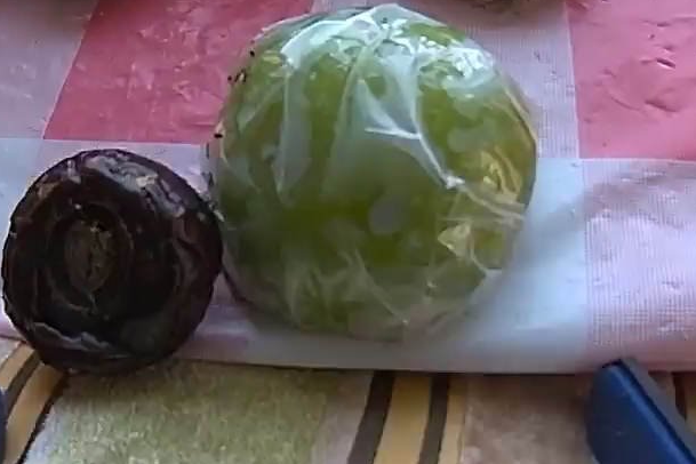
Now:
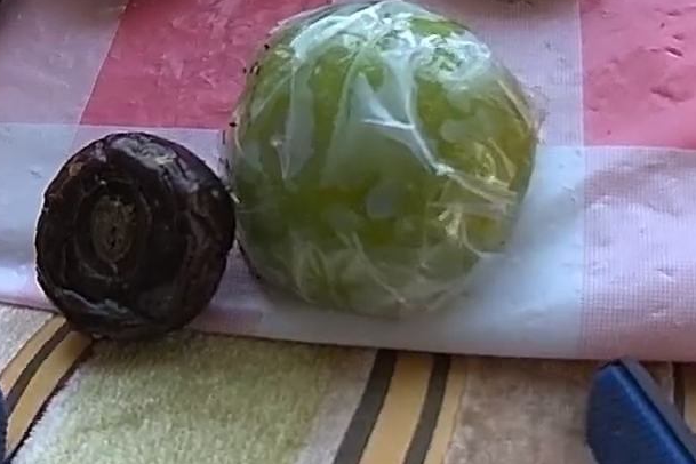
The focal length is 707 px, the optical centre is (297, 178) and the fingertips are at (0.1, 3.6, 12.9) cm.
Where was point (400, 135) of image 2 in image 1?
[406, 145]
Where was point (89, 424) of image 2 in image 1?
out of view
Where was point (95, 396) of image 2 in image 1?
[75, 434]
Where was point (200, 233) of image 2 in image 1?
[188, 262]
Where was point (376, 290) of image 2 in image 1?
[378, 312]
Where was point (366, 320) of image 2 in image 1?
[364, 343]
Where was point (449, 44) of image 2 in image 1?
[451, 50]
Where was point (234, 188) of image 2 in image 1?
[219, 204]
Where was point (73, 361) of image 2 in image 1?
[48, 397]
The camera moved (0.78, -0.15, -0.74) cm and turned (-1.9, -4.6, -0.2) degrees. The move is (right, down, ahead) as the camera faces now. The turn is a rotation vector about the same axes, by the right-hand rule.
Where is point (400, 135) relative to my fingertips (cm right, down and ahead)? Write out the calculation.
Same point in image 1: (406, 145)
Lens distortion: small
Corrected for the turn = (406, 145) rotated by (1.9, 4.6, 0.2) degrees = (465, 121)
Shift in x = 465 − 400 = 65 px
Pixels from centre = 465 − 297 = 168 px
Depth = (focal length × move right − pixels from centre × move ahead) / shift = (707 × 0.78 − 168 × (-0.74)) / 65 = (551.46 − (-124.32)) / 65 = 675.78 / 65 = 10.4 cm
Right of the camera = (x − centre x) × depth / focal length = (400 − 297) × 10.4 / 707 = 1.5 cm
Down from the camera = (y − centre y) × depth / focal length = (135 − 178) × 10.4 / 707 = -0.6 cm
Offset = (right, down, depth) − fingertips = (1.5, -0.6, 10.4) − (0.1, 3.6, 12.9) = (1.4, -4.2, -2.5) cm
If I closed now, would that point be between the fingertips? no
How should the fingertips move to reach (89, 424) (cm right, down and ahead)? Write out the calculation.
Same point in image 1: out of view, so can't triangulate
Estimated depth ≈ 10.9 cm
Right of the camera ≈ -3.5 cm
Down from the camera ≈ 4.1 cm
Offset = (right, down, depth) − fingertips = (-3.5, 4.1, 10.9) − (0.1, 3.6, 12.9) = (-3.6, 0.5, -2.0) cm
If I closed now, would that point be between the fingertips? maybe
